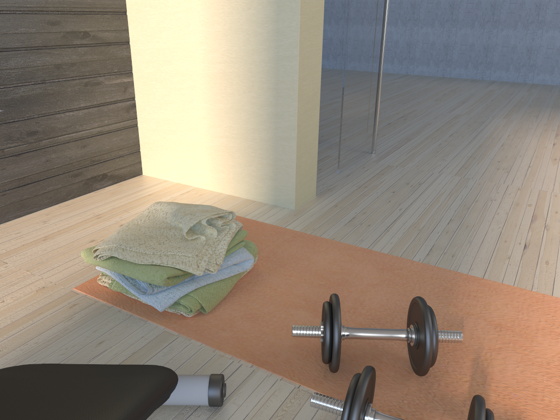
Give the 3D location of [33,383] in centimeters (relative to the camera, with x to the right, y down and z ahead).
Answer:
(-39, 28, 77)

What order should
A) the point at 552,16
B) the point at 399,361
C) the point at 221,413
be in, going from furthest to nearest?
1. the point at 552,16
2. the point at 399,361
3. the point at 221,413

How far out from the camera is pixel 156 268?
4.16 feet

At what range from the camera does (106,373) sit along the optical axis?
86 centimetres

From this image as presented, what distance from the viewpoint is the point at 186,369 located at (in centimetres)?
112

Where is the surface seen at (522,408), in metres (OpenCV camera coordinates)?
(0.51, 0.42, 1.02)

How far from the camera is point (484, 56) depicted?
20.4 ft

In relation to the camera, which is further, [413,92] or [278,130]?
[413,92]

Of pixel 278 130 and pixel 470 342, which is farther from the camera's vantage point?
pixel 278 130

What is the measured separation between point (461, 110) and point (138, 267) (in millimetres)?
3704

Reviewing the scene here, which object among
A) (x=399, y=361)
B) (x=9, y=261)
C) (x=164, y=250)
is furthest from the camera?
(x=9, y=261)

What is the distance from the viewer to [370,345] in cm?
121

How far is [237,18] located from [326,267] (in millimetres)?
1039

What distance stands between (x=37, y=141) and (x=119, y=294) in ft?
2.89

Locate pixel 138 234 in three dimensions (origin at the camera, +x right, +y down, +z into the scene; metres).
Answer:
(-0.41, 0.07, 1.41)

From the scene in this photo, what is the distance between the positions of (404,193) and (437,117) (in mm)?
1952

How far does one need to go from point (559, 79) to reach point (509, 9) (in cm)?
105

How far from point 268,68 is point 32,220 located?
1.10 m

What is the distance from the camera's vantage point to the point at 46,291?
143 centimetres

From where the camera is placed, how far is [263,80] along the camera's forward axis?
1922mm

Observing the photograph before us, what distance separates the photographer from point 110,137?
87.9 inches

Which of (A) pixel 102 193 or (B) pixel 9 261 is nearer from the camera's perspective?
(B) pixel 9 261

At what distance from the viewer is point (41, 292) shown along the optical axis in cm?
142
